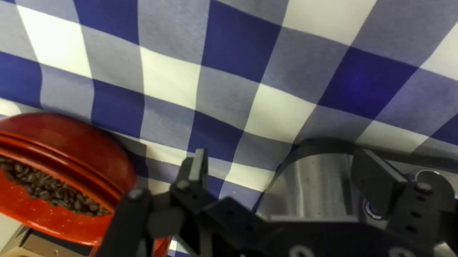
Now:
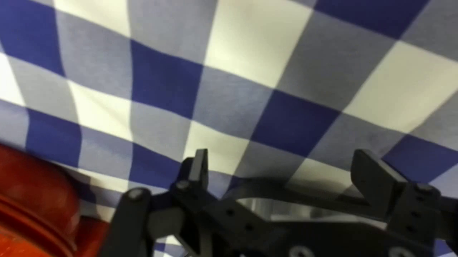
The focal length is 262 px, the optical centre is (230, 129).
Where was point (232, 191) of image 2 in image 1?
[293, 153]
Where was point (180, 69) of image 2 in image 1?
[257, 29]
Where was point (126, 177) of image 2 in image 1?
[185, 148]
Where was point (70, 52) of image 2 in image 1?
[147, 18]
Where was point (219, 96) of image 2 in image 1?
[293, 57]
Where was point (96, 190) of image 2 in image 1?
[151, 163]
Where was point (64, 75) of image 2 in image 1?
[137, 41]
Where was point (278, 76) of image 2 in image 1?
[356, 33]
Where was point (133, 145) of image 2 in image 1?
[195, 113]
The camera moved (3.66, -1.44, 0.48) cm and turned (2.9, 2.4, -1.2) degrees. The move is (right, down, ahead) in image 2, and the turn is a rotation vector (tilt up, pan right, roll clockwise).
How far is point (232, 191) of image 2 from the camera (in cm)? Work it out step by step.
Match in image 1: (293, 153)
Lens distortion: small
Without the rotation = (293, 153) rotated by (-2.9, -2.4, 1.2) degrees = (281, 167)
Disparity in x = 281 - 232 = 49 px
Pixels from centre = 281 - 230 = 51 px
Depth = (focal length × move right - pixels from centre × move ahead) / disparity = (262 × 3.66 - 51 × 0.48) / 49 = (958.92 - 24.48) / 49 = 934.44 / 49 = 19.1 cm
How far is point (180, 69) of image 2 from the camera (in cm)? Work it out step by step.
Match in image 1: (257, 29)
Lens distortion: small
Without the rotation = (257, 29) rotated by (-2.9, -2.4, 1.2) degrees = (247, 45)
Disparity in x = 247 - 180 = 67 px
Pixels from centre = 247 - 230 = 17 px
Depth = (focal length × move right - pixels from centre × move ahead) / disparity = (262 × 3.66 - 17 × 0.48) / 67 = (958.92 - 8.16) / 67 = 950.76 / 67 = 14.2 cm
